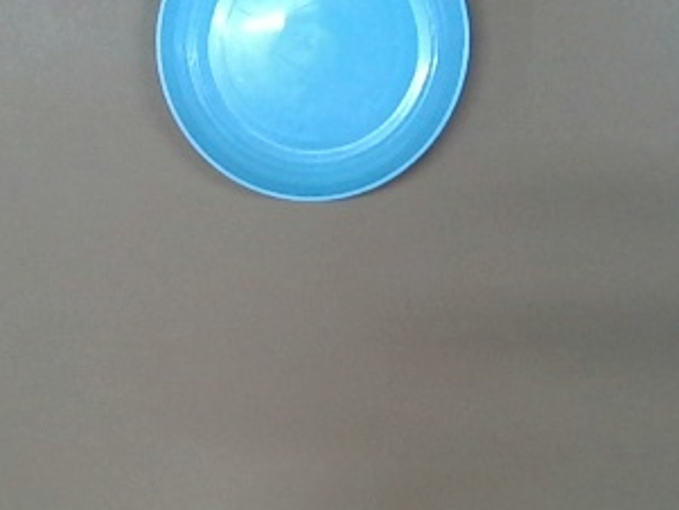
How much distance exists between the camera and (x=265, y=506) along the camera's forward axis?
648mm

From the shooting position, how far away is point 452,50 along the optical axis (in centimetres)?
55.9

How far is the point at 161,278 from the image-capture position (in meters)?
0.613

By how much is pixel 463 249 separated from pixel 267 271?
136 mm

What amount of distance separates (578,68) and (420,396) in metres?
0.247

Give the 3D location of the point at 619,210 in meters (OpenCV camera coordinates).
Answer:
(0.186, -0.030, 0.599)

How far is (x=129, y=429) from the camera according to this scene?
2.091ft

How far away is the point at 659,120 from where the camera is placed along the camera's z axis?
586 millimetres

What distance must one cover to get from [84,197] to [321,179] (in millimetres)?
168

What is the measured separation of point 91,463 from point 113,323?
0.111 meters

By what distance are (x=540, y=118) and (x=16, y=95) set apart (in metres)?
0.355

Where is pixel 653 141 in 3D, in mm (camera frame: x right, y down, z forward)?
(205, -75, 589)

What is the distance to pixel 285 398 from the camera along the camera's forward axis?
63.0 centimetres

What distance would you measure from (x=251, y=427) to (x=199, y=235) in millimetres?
146

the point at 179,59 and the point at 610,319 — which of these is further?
the point at 610,319

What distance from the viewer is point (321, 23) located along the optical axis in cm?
57.1

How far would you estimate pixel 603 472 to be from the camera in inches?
25.11

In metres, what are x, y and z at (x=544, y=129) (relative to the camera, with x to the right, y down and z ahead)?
(0.135, -0.083, 0.588)

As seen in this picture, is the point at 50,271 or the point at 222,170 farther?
the point at 50,271

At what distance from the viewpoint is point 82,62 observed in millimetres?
582

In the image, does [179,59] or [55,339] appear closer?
[179,59]
